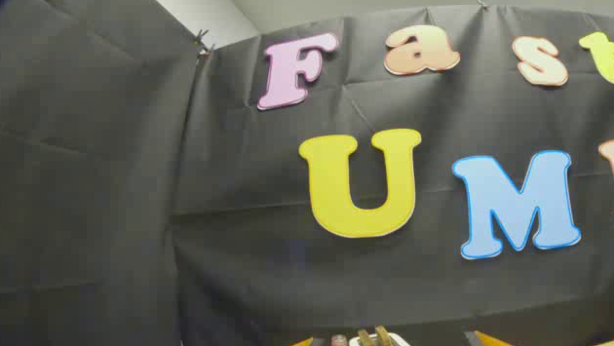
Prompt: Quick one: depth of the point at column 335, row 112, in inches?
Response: About 39 in

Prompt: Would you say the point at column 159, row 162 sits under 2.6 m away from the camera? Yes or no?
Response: Yes

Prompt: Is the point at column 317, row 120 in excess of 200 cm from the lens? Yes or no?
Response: No

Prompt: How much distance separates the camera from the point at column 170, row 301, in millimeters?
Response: About 962 mm

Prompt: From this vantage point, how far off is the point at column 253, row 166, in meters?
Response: About 1.04 m

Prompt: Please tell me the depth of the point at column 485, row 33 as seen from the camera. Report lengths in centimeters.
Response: About 89 cm

